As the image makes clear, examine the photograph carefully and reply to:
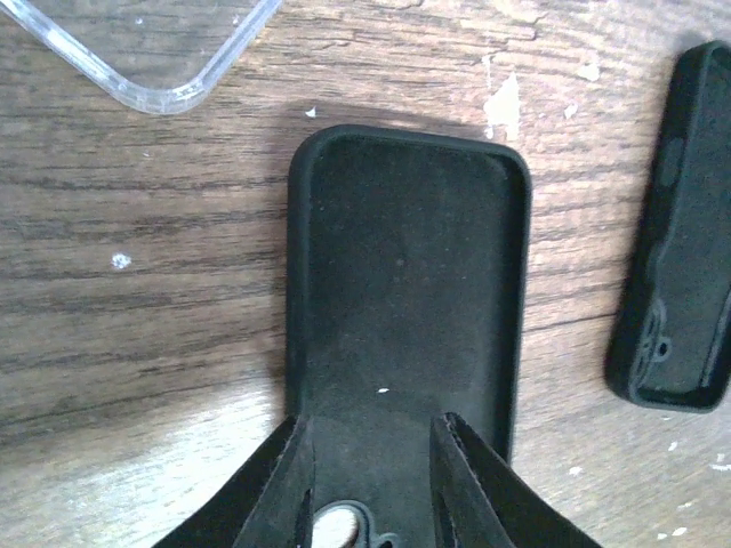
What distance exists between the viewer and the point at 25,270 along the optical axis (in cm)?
9.4

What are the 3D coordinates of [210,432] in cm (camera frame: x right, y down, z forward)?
(-4.2, 4.0, 11.6)

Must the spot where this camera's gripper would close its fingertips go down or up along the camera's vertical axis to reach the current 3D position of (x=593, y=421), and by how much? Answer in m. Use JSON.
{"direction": "down", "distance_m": 0.026}

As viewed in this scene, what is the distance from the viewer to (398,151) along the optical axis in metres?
0.127

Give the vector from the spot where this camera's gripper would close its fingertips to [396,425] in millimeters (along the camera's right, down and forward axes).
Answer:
(8, 12, 46)

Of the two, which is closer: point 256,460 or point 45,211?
point 256,460

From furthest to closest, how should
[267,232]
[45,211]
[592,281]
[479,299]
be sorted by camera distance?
[592,281] → [479,299] → [267,232] → [45,211]

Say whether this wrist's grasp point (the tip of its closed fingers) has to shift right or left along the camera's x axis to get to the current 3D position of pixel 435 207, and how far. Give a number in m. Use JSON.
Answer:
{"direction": "right", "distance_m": 0.019}

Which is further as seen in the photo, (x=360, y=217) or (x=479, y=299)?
(x=479, y=299)

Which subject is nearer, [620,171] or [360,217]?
[360,217]

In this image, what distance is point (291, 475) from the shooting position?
0.070 metres

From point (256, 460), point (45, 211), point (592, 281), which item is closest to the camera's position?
point (256, 460)

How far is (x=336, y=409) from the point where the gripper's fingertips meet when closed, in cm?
3.7

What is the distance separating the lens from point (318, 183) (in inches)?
4.64

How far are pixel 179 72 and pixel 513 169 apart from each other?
0.099 metres

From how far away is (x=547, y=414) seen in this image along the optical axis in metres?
0.172

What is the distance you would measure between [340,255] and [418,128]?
45mm

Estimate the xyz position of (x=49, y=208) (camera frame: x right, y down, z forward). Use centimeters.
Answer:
(-6.9, -1.5, 9.5)

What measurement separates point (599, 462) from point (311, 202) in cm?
16.8

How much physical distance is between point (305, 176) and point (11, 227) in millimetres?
64

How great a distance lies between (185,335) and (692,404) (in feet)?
0.720

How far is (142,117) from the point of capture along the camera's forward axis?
0.332 feet

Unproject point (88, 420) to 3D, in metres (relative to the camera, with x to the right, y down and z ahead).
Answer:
(-0.066, 0.033, 0.103)

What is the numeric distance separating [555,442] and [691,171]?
12.6 cm

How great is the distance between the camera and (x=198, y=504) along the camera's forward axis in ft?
0.383

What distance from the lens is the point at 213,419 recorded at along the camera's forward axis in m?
0.116

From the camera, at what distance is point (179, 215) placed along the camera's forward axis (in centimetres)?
10.7
